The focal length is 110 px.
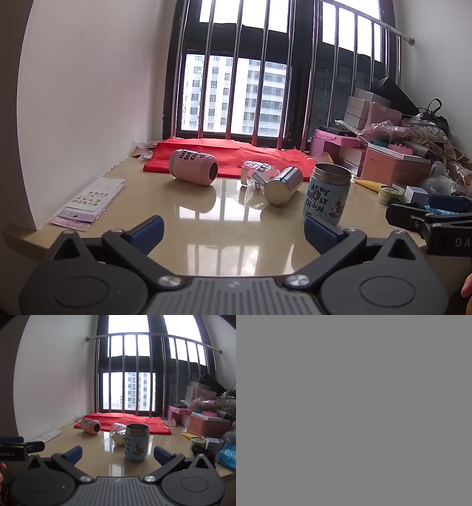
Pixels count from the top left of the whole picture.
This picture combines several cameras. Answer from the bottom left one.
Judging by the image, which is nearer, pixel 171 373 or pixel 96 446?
pixel 96 446

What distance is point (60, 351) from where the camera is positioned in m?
0.590

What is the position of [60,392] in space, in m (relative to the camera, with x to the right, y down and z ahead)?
(-0.421, -0.209, 0.692)

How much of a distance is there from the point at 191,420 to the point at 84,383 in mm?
996

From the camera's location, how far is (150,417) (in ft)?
3.351

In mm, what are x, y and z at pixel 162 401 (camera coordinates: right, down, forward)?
(428, -186, 1001)

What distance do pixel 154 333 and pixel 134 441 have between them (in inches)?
42.71

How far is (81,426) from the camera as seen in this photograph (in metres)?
0.617

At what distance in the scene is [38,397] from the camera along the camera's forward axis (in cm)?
50.0

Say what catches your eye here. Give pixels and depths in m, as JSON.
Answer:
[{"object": "table", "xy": [95, 443], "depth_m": 0.505}]

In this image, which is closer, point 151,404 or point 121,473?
point 121,473

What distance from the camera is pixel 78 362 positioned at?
871mm

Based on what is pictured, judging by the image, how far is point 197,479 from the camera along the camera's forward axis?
46 mm

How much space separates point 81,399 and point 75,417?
0.198 metres

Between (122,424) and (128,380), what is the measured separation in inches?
23.44

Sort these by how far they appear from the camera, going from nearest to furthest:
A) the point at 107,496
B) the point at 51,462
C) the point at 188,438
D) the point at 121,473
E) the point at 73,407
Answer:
the point at 107,496 < the point at 51,462 < the point at 121,473 < the point at 188,438 < the point at 73,407

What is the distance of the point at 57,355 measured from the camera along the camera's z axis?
0.574 meters

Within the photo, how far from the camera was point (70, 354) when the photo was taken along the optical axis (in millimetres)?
721
